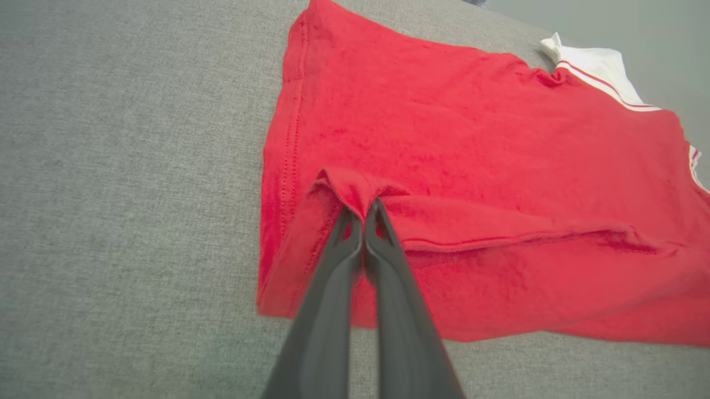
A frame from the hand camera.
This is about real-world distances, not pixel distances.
As the crow flies, point x=517, y=308 to point x=470, y=57 is 20.5 cm.
Point x=178, y=232 sits 13.6 cm from the camera.
Looking through the camera, point x=110, y=113 is about 15.3 cm away.
The distance from the camera to point x=74, y=110 is 15.0 cm.
Between point x=517, y=308 and point x=470, y=57, the one more in the foreground is point x=517, y=308.
